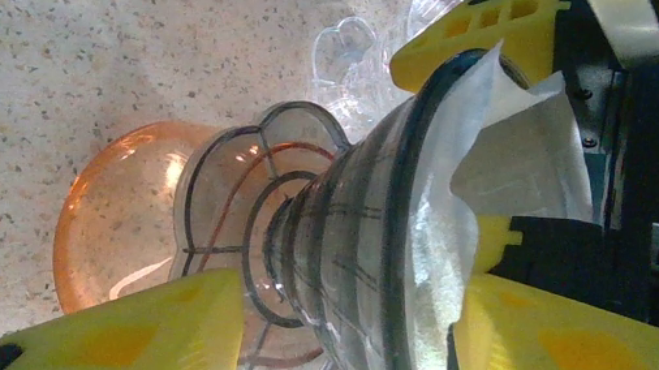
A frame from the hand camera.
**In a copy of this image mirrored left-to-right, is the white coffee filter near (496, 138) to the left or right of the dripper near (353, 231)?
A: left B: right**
A

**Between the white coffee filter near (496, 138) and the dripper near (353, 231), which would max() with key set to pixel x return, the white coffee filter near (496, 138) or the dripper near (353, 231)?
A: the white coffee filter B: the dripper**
A

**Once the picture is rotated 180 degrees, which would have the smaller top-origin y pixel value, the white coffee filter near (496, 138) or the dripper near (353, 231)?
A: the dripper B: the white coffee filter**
A

